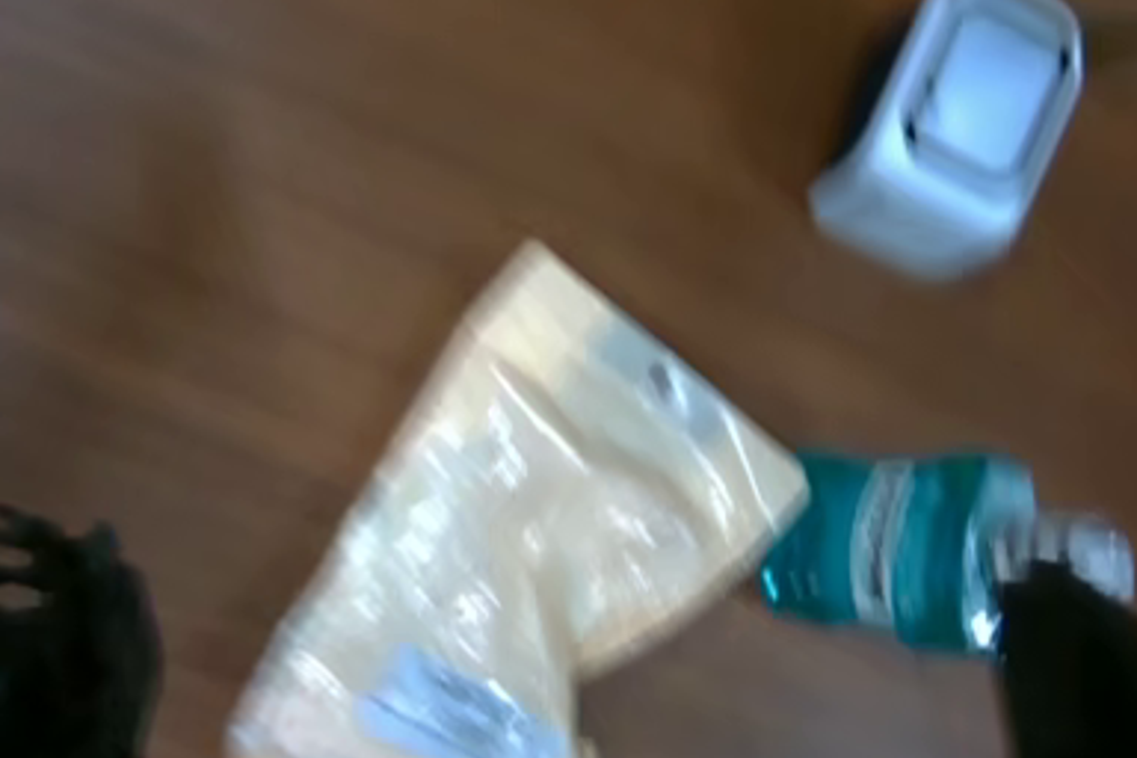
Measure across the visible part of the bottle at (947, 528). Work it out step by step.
True size ≈ 6.7 cm
Edges: (947, 457), (947, 649)
Size in the image = 649 - 457 = 192 px
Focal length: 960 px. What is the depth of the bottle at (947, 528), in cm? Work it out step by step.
Distance = focal length * true size / size in the image = 960 * 6.7 / 192 = 33.5 cm
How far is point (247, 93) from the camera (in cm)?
40.9
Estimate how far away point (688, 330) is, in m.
0.457
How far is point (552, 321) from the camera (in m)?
0.409
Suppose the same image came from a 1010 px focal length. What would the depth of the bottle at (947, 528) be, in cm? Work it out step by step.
Distance = focal length * true size / size in the image = 1010 * 6.7 / 192 = 35.2 cm
